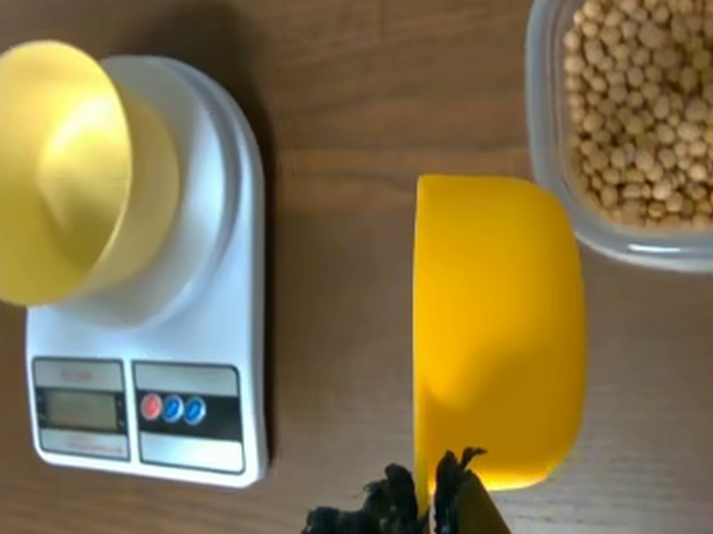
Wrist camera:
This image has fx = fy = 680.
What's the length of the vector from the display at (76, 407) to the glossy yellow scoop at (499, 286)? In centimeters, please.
33.5 cm
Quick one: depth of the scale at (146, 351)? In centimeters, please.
35.1 cm
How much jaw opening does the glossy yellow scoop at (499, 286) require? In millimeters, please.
28 mm
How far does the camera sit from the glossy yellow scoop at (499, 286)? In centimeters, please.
11.1 cm
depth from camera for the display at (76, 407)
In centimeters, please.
37.3 cm
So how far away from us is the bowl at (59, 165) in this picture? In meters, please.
0.349 m
